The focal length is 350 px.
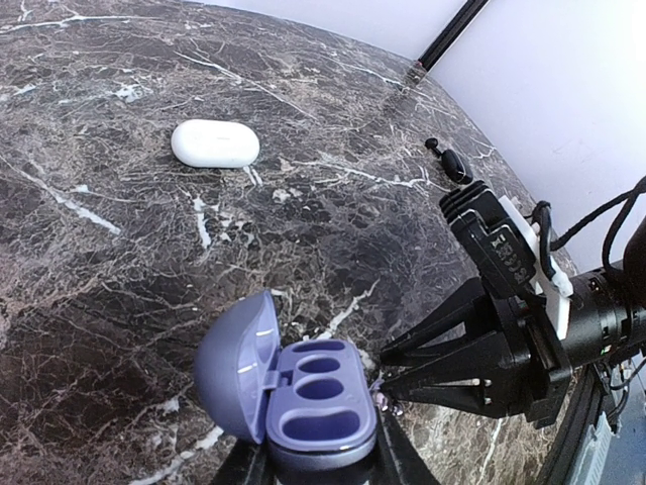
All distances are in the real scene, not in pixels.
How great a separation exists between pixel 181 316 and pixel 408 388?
5.34 inches

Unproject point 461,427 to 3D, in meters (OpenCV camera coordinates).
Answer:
(0.111, 0.139, 0.221)

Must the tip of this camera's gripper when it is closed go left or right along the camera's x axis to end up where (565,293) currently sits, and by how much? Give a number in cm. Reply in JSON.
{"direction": "right", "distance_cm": 11.6}

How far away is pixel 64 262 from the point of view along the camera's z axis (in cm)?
15.3

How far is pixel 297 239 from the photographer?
0.245m

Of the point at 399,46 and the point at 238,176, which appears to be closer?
the point at 238,176

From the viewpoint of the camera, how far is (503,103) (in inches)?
27.55

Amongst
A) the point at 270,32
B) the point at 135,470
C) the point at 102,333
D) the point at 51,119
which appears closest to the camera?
the point at 135,470

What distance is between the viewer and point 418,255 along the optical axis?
0.306 meters

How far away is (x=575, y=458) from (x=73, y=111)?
0.592 m

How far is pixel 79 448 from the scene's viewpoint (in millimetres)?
112

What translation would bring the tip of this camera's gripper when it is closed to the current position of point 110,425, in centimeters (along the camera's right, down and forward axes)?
(-9.7, 3.0, 3.3)

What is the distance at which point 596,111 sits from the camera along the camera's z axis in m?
0.532

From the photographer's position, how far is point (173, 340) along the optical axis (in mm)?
165

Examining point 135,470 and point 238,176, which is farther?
point 238,176

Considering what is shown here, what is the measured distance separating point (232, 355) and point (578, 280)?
8.10 inches

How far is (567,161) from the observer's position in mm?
609

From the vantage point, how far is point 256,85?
0.335 m

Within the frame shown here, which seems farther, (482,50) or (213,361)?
(482,50)

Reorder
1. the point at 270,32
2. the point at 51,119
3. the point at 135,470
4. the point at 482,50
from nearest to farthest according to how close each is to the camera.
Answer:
the point at 135,470
the point at 51,119
the point at 270,32
the point at 482,50

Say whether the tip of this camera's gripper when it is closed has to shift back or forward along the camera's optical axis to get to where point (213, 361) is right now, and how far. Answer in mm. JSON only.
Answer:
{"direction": "back", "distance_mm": 19}

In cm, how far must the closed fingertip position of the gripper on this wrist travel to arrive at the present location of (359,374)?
2.0

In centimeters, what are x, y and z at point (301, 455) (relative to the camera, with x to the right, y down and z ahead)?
(-0.3, 4.6, 6.5)

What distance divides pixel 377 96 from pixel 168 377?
0.458m

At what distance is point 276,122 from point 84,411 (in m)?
0.278

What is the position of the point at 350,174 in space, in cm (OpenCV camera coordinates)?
(3.4, -6.6, 32.2)

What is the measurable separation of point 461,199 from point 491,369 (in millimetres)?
88
